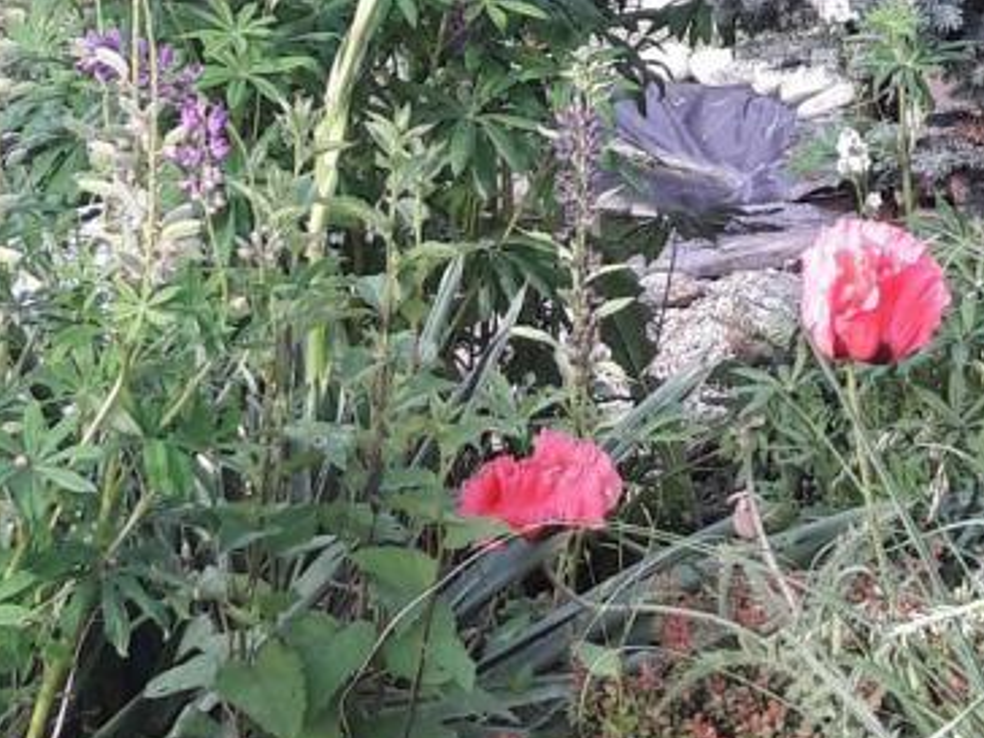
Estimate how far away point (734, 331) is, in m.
3.70
